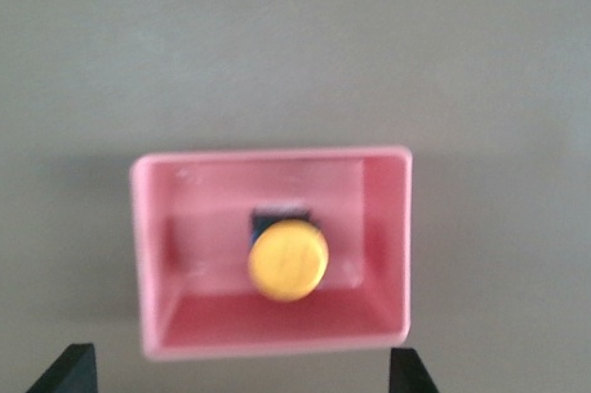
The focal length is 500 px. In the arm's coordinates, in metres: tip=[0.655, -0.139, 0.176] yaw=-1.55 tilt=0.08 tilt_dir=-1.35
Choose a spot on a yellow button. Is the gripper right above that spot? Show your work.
Yellow button: pixel (290, 254)
Spot straight below the gripper: (242, 242)
Gap right in the image ~ 0.024 m
Gap up in the image ~ 0.011 m, ignoring height (the point only appears below the landing spot because of the viewpoint)
Image right, in the arm's axes = (cos(yaw), sin(yaw)) = (cos(-1.55), sin(-1.55)) = (0.021, -1.000)
Image up, in the arm's axes = (-sin(yaw), cos(yaw)) = (1.000, 0.021)
Move = gap right * image right + gap up * image up = 0.024 * (0.021, -1.000) + 0.011 * (1.000, 0.021) = (0.012, -0.024) m
Goal = tip + move = (0.655, -0.139) + (0.012, -0.024) = (0.667, -0.163) m
Length of the move = sqrt(0.012**2 + (-0.024)**2) = 0.027 m
Lined up (within 0.02 m)? 0.027 >= 0.02, so no
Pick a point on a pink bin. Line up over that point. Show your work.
Pink bin: pixel (204, 308)
Spot straight below the gripper: (242, 242)
Gap right in the image ~ -0.026 m
Gap up in the image ~ -0.038 m
Image right, in the arm's axes = (cos(yaw), sin(yaw)) = (cos(-1.55), sin(-1.55)) = (0.021, -1.000)
Image up, in the arm's axes = (-sin(yaw), cos(yaw)) = (1.000, 0.021)
Move = gap right * image right + gap up * image up = -0.026 * (0.021, -1.000) + (-0.038) * (1.000, 0.021) = (-0.039, 0.025) m
Goal = tip + move = (0.655, -0.139) + (-0.039, 0.025) = (0.616, -0.114) m
Length of the move = sqrt((-0.039)**2 + 0.025**2) = 0.046 m
Lined up before the move (within 0.02 m)? 0.046 >= 0.02, so no
